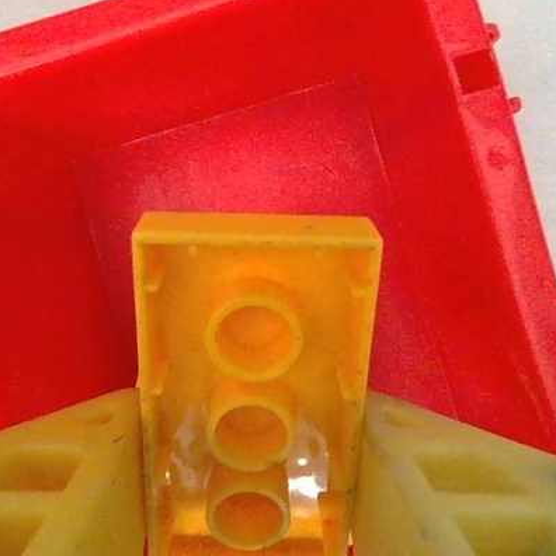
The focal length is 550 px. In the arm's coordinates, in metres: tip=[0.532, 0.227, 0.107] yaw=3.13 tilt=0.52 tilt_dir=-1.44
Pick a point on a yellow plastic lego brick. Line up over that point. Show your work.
Yellow plastic lego brick: at (256, 303)
Where the gripper would land: (249, 416)
Gap right in the image ~ 0.002 m
Gap up in the image ~ 0.021 m
Image right, in the arm's axes = (cos(yaw), sin(yaw)) = (cos(3.13), sin(3.13)) = (-1.000, 0.012)
Image up, in the arm's axes = (-sin(yaw), cos(yaw)) = (-0.012, -1.000)
Move = gap right * image right + gap up * image up = 0.002 * (-1.000, 0.012) + 0.021 * (-0.012, -1.000) = (-0.002, -0.021) m
New position = tip + move = (0.532, 0.227) + (-0.002, -0.021) = (0.530, 0.206) m
Length of the move = sqrt((-0.002)**2 + (-0.021)**2) = 0.021 m
Lined up before the move (within 0.02 m)? 0.021 >= 0.02, so no
